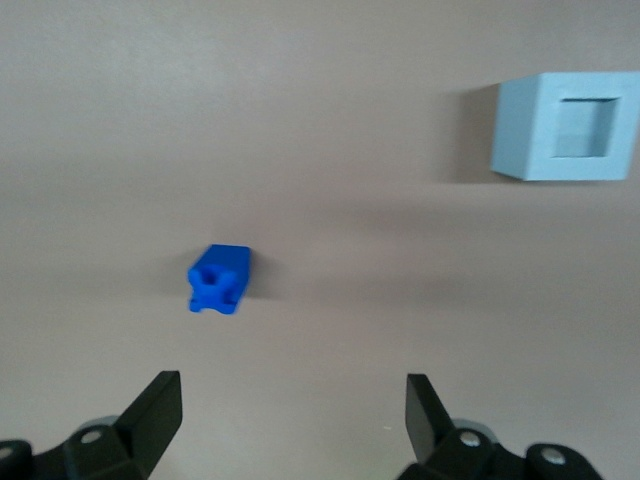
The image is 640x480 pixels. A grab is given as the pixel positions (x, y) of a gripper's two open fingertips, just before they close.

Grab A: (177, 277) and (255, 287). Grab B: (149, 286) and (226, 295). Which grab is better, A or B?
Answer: A

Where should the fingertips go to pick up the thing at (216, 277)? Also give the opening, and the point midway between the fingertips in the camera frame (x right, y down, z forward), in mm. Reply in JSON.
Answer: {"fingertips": [[182, 279], [251, 286]], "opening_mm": 70, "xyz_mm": [-110, 44, 393]}

